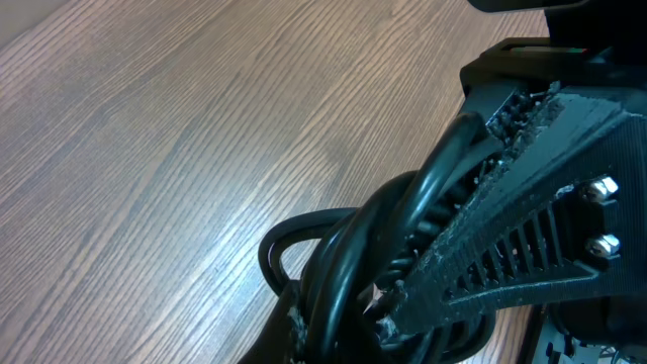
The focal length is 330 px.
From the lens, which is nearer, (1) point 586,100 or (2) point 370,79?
(1) point 586,100

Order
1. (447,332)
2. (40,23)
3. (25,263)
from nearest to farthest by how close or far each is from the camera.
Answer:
(447,332)
(25,263)
(40,23)

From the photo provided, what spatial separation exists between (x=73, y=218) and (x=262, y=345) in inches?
15.77

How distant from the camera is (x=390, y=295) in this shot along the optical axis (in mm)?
92

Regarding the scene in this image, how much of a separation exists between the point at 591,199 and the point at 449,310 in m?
0.05

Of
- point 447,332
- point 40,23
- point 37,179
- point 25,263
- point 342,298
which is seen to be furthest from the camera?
point 40,23

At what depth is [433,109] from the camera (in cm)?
48.2

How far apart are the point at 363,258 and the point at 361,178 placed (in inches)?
13.56

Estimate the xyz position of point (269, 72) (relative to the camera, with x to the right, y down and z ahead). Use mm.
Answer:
(-78, -155, 462)

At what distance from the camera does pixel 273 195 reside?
0.40 m

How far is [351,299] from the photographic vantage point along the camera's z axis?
0.263 feet

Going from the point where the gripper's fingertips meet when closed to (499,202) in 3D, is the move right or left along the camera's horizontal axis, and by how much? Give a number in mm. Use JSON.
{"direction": "right", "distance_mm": 46}

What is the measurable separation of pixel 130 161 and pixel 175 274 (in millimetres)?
148

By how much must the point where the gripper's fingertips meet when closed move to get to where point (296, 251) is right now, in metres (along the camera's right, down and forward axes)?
(-0.032, 0.046, 0.289)

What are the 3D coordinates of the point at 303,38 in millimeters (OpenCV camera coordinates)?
(-31, -215, 492)

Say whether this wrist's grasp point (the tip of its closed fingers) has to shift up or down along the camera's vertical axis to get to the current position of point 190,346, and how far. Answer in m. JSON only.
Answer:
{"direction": "down", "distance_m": 0.134}

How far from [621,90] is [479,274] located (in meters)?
0.06

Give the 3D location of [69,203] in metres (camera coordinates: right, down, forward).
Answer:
(-0.286, 0.024, 0.364)

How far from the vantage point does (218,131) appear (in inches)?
16.56

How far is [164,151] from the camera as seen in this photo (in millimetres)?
401

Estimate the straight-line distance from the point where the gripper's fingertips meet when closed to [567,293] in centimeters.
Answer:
7.3

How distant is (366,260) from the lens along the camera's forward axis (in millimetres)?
87

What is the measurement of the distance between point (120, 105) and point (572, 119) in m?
0.47

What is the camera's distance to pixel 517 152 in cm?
8.5

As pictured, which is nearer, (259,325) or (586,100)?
(586,100)

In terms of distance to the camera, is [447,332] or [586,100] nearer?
[586,100]

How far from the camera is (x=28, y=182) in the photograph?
0.37 m
